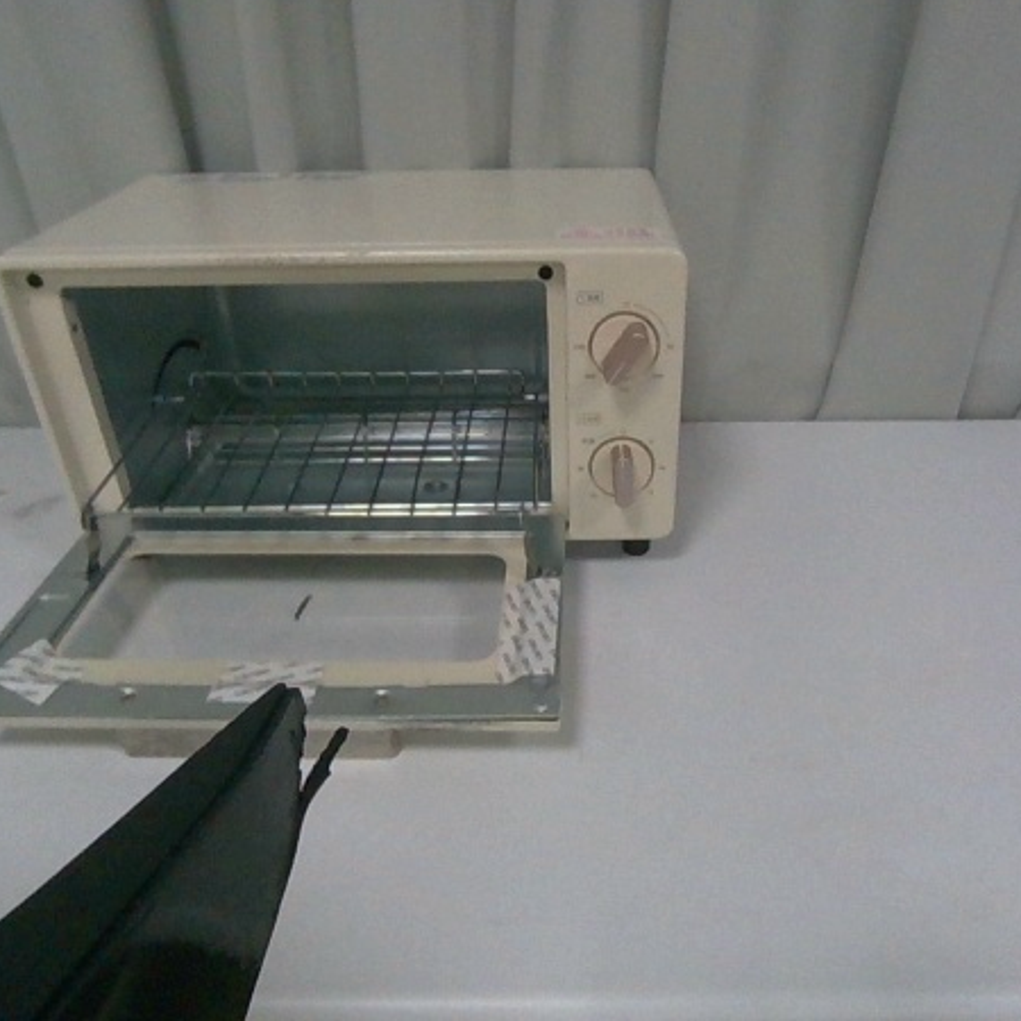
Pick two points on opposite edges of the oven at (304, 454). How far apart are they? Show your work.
Actual span: about 33.8 cm
Endpoints: (55, 454), (674, 454)
Apparent span = 674 - 55 = 619 px
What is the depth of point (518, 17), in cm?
54.4
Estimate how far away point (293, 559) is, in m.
0.546
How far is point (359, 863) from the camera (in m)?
0.379
